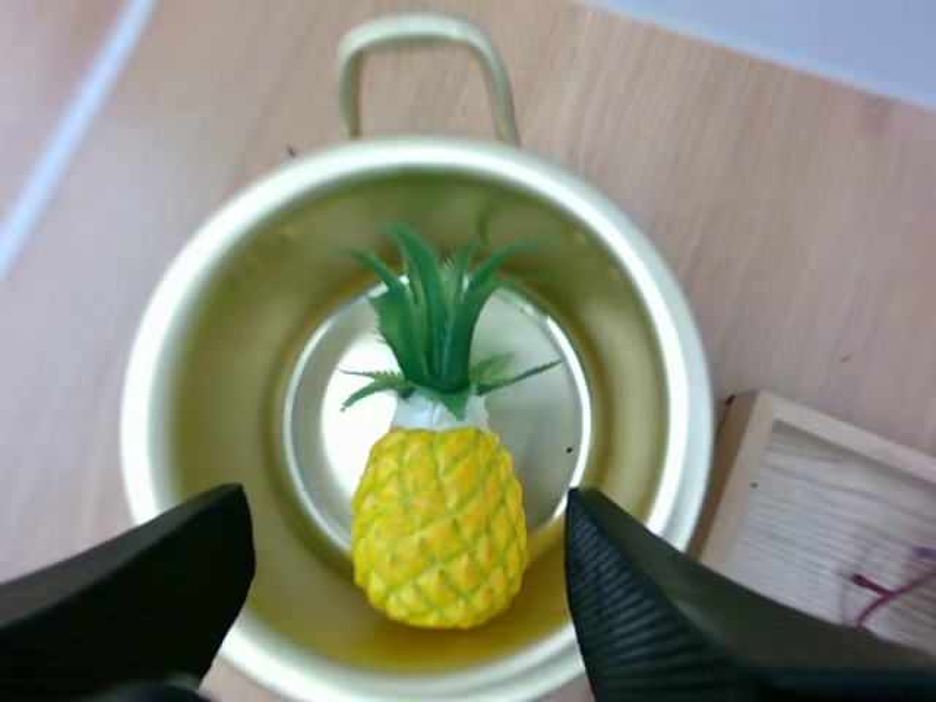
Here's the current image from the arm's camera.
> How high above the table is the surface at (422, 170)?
~7.0 cm
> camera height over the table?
~22.6 cm
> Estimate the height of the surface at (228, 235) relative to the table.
~7.2 cm
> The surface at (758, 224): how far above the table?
~0.0 cm
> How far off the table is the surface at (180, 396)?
~6.3 cm
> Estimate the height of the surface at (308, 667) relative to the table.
~7.2 cm
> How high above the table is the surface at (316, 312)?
~1.7 cm
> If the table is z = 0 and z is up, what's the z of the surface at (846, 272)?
~0.0 cm
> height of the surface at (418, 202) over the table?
~5.5 cm
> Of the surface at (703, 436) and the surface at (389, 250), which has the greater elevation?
The surface at (703, 436)
